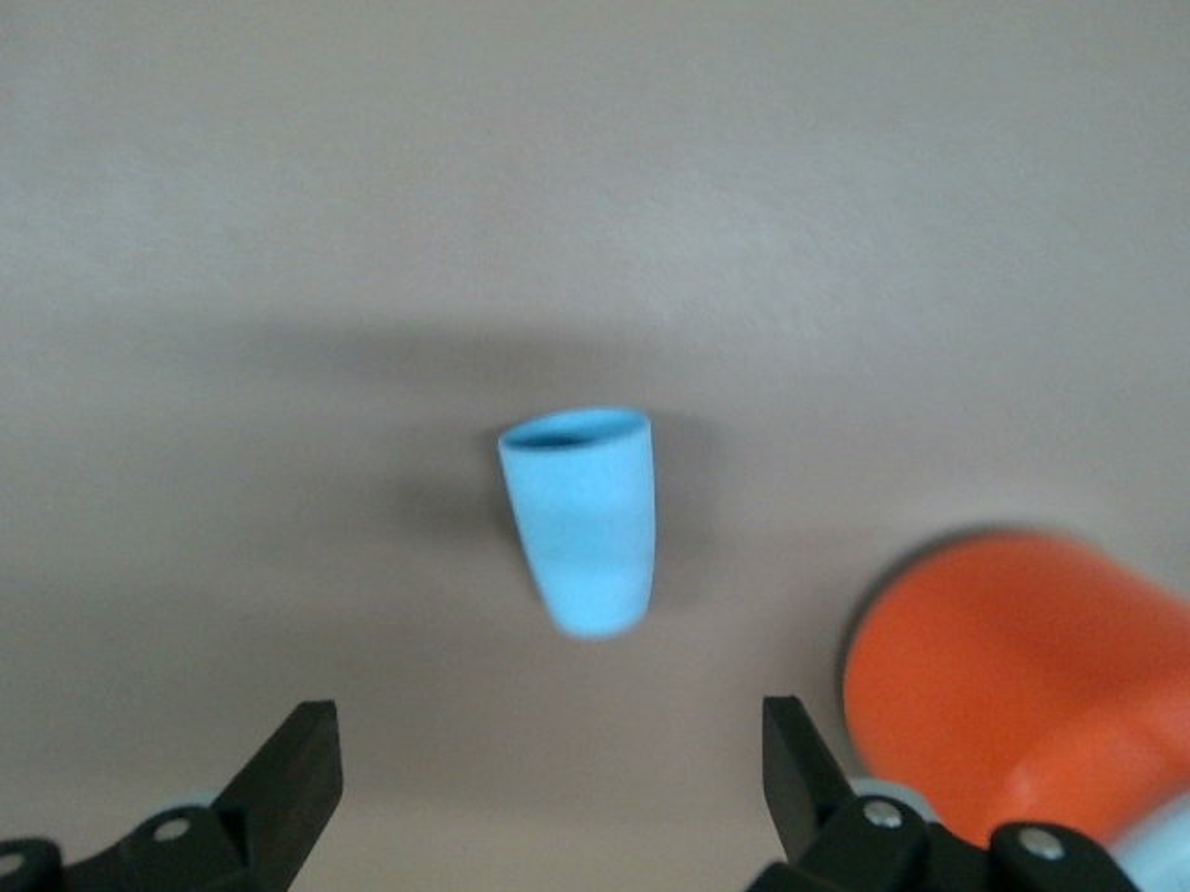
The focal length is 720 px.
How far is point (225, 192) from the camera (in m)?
0.366
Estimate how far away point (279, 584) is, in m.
0.411
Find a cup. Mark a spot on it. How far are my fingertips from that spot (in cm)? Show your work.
Where the fingertips would meet: pixel (552, 710), depth ≈ 16.4 cm
Cup: pixel (581, 521), depth ≈ 34.0 cm
Ahead = object depth - fingertip depth = 34.0 - 16.4 = 17.6 cm
Right of the fingertips ≈ 0.2 cm
Down from the fingertips ≈ -2.6 cm
Straight-line distance = sqrt(ahead^2 + right^2 + down^2) = sqrt(17.6^2 + 0.2^2 + (-2.6)^2) = 17.8 cm
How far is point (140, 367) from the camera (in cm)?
38.7
